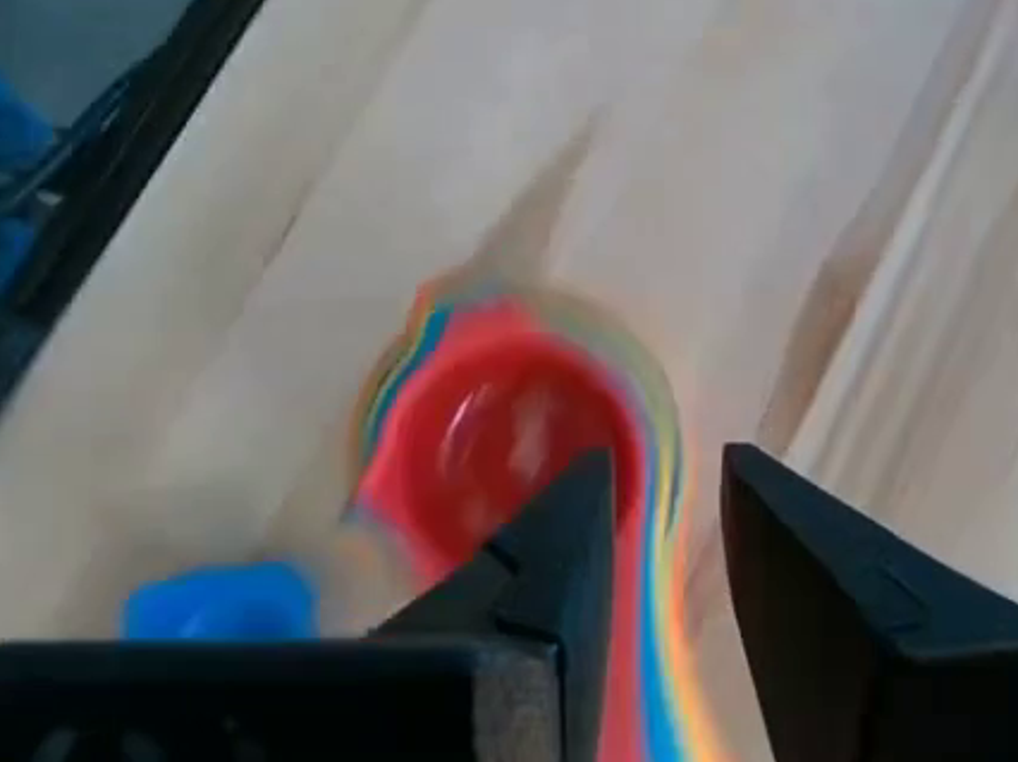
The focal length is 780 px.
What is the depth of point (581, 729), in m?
0.070
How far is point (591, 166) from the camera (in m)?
0.260
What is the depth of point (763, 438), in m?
0.246
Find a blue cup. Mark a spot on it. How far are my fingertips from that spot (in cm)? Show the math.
Where the fingertips would meet: at (679, 477), depth ≈ 10.9 cm
Blue cup: at (216, 605), depth ≈ 22.5 cm
Ahead = object depth - fingertip depth = 22.5 - 10.9 = 11.6 cm
Right of the fingertips ≈ -12.4 cm
Down from the fingertips ≈ 5.8 cm
Straight-line distance = √(ahead² + right² + down²) = √(11.6² + (-12.4)² + 5.8²) = 17.9 cm
